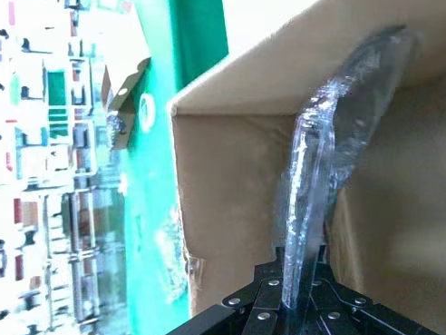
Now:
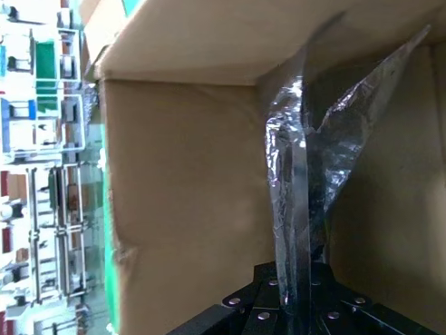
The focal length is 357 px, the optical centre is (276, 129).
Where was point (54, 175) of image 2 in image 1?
[67, 201]
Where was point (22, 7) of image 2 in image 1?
[33, 38]
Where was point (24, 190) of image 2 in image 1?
[36, 217]
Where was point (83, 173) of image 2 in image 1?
[95, 198]
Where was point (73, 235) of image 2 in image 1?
[85, 261]
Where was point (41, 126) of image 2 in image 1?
[53, 153]
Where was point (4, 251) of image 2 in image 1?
[17, 278]
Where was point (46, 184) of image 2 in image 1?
[58, 210]
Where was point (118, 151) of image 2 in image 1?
[186, 175]
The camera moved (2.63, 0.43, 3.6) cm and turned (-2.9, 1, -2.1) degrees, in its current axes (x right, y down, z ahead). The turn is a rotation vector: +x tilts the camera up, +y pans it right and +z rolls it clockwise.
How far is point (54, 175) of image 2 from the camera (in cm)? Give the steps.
Same point in image 1: (67, 201)
Lens distortion: small
Without the rotation = (67, 201) rotated by (2.9, -1, 2.1) degrees = (58, 175)
Shift in x = 58 − 54 = 4 px, too small to triangulate
Depth ≈ 561.9 cm
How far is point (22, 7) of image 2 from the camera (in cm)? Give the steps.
Same point in image 1: (33, 38)
Lens distortion: too large to triangulate
Depth ≈ 613.3 cm
